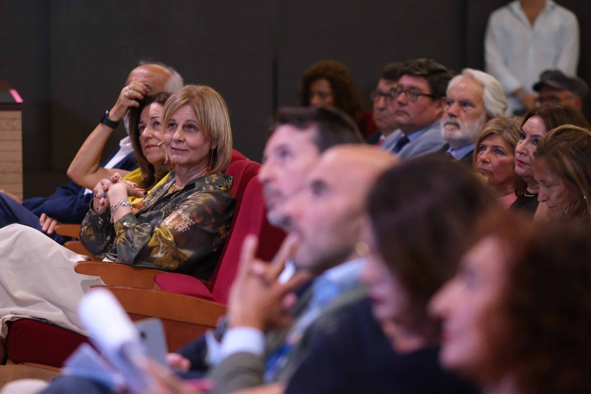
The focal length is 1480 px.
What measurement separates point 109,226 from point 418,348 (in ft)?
13.3

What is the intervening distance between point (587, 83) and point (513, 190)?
5.29 meters

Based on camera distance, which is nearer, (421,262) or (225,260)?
(421,262)

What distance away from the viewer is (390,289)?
204 cm

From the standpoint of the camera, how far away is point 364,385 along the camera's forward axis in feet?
6.47

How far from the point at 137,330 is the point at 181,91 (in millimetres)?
2911

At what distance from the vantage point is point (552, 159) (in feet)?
15.2

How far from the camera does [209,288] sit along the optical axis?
205 inches

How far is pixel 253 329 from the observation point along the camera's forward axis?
2395mm

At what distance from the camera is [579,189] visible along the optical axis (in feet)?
14.9

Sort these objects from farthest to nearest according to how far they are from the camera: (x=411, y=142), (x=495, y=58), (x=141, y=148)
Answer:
(x=495, y=58) > (x=411, y=142) > (x=141, y=148)

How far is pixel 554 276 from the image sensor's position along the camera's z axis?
1818 mm

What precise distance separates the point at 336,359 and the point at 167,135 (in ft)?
11.7

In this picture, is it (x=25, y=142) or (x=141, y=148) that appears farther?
(x=25, y=142)

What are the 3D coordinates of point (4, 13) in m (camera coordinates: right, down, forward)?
(-2.18, -1.38, 11.06)

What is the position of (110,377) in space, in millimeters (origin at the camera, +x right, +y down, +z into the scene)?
(-313, 306, 2497)

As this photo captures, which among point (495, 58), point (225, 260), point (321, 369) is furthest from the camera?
point (495, 58)

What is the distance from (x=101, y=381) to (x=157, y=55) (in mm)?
8575

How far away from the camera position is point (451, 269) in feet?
6.68

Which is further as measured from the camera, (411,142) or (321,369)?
(411,142)

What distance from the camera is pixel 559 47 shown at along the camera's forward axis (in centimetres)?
1069

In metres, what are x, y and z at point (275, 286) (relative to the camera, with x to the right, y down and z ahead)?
(-0.03, 0.15, 2.50)

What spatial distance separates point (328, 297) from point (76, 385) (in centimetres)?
53
